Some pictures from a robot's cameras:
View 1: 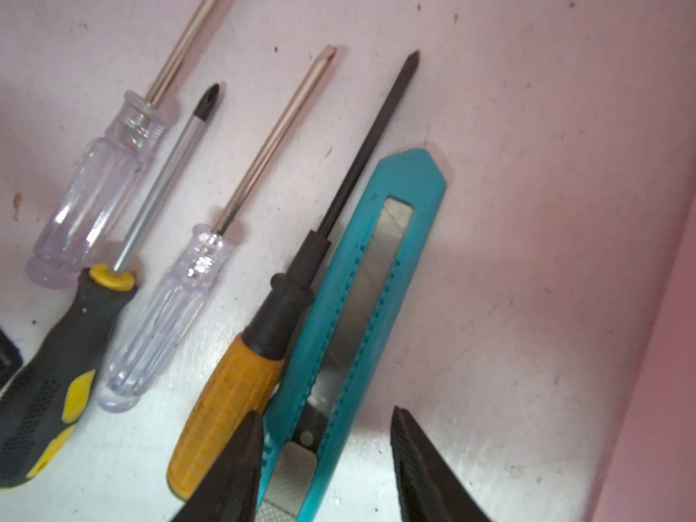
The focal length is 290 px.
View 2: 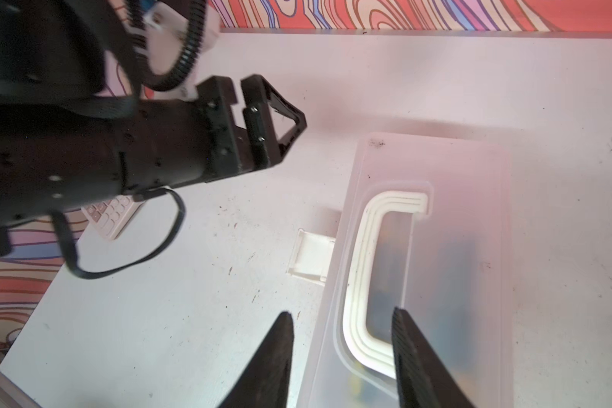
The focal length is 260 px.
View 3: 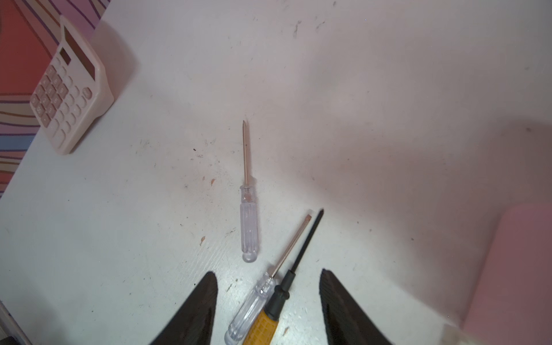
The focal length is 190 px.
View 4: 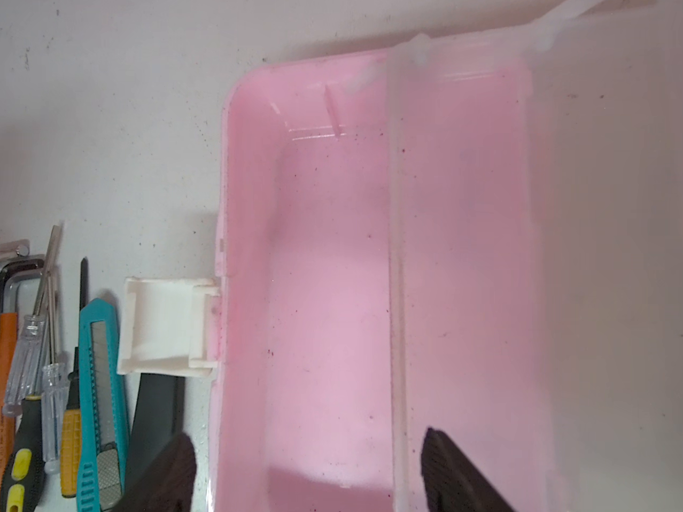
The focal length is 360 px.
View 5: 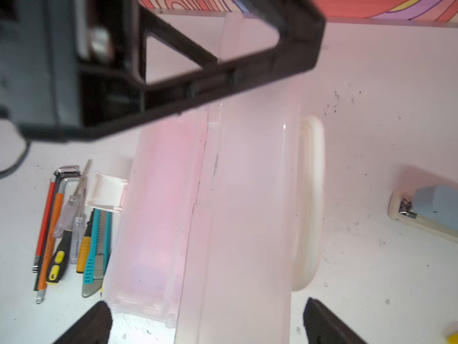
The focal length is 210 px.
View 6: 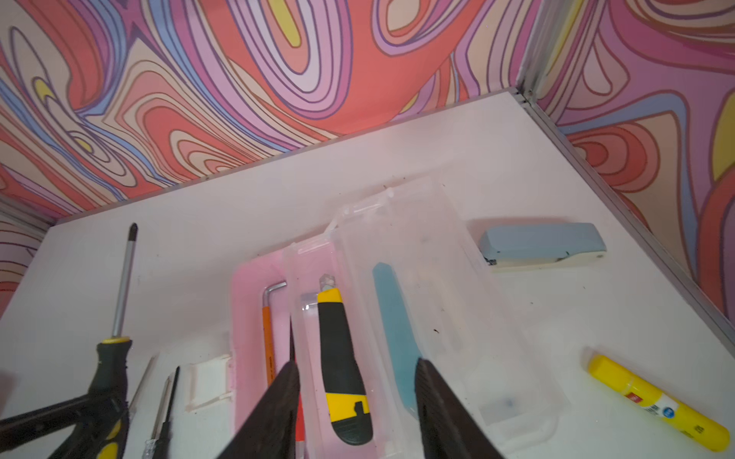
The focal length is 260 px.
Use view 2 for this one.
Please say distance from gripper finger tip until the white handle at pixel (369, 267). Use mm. about 124 mm
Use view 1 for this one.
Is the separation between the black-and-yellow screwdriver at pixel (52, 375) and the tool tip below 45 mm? no
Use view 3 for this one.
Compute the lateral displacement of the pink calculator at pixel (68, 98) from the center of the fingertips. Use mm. left by 271 mm
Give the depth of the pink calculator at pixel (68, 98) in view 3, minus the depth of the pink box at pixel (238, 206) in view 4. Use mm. 63 mm
